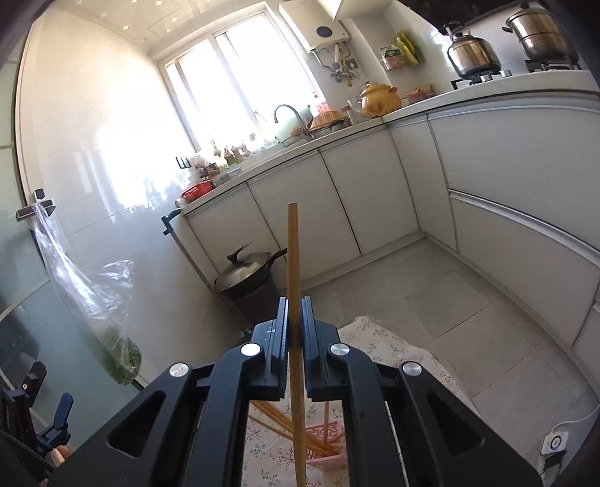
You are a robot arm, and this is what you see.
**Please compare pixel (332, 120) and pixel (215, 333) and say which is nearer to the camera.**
pixel (215, 333)

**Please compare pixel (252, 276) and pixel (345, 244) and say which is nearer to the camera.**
pixel (252, 276)

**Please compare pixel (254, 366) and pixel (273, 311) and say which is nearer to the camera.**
pixel (254, 366)

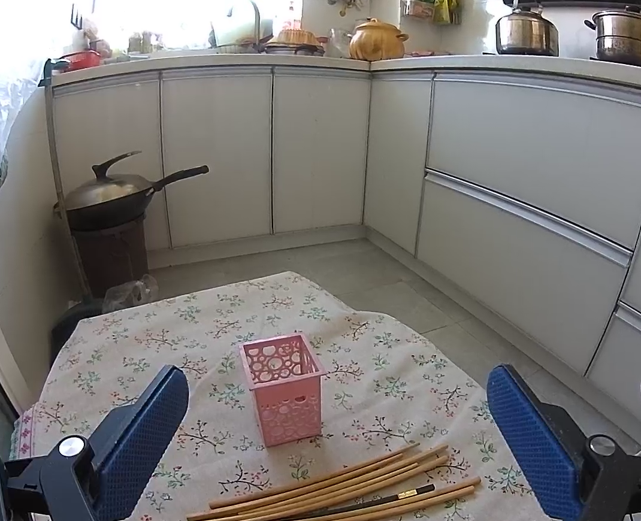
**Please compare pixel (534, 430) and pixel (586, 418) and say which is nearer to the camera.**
pixel (534, 430)

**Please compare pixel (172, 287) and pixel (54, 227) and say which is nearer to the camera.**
pixel (54, 227)

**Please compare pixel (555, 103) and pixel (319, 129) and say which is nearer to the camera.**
pixel (555, 103)

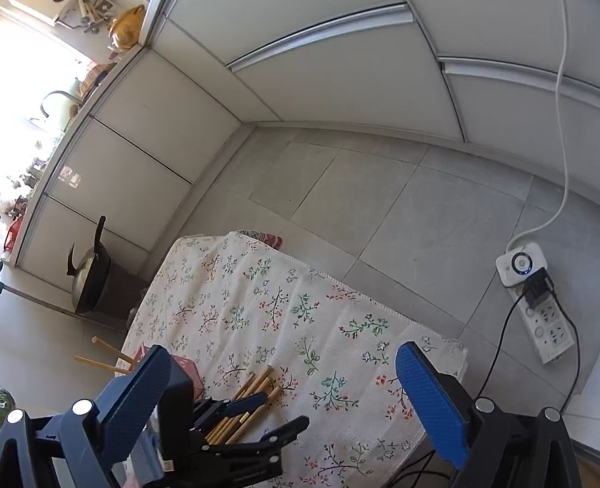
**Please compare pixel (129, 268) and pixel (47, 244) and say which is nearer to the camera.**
pixel (47, 244)

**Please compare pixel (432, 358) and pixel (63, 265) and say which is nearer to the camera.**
pixel (432, 358)

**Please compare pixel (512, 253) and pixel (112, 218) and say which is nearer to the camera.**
pixel (512, 253)

